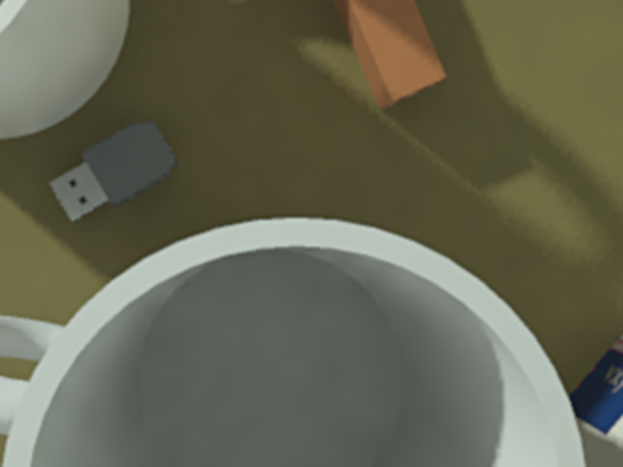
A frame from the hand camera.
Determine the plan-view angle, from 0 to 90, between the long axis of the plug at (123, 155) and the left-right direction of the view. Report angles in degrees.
29

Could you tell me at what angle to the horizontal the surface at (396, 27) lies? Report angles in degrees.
0

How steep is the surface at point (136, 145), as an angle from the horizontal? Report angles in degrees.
3

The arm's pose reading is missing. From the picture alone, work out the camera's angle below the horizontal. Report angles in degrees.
85

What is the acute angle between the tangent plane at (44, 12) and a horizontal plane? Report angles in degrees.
90

